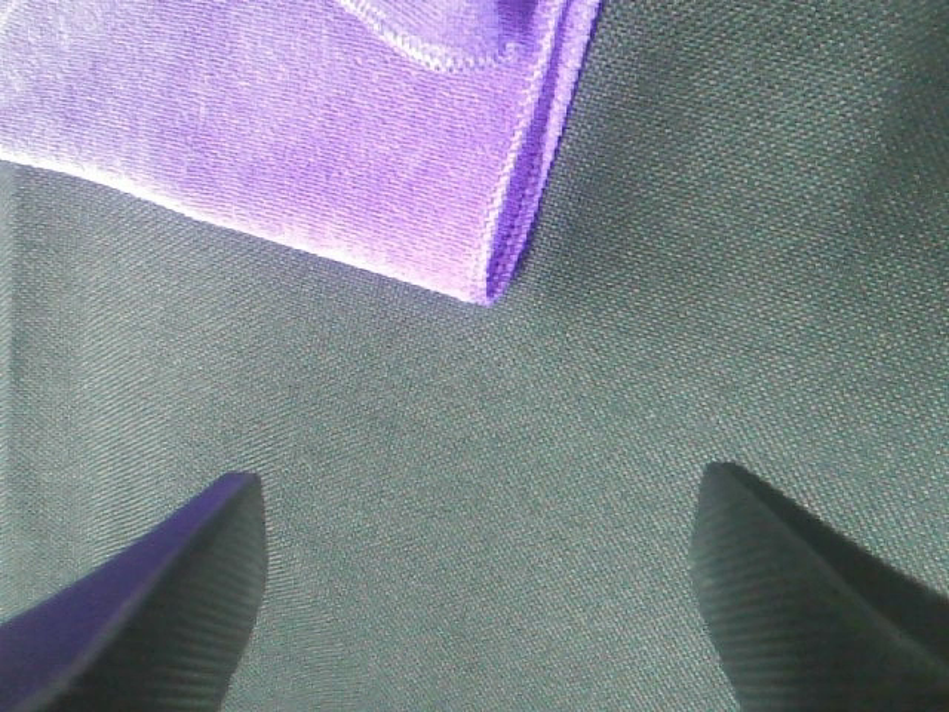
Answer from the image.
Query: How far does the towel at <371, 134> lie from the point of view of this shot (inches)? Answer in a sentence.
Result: In this image, the depth of the towel at <371, 134> is roughly 9.0 inches.
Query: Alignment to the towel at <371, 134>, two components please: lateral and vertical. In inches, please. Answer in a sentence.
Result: Lining the jaws up with the towel at <371, 134> requires a translation of 1.2 inches to the left and 1.8 inches up.
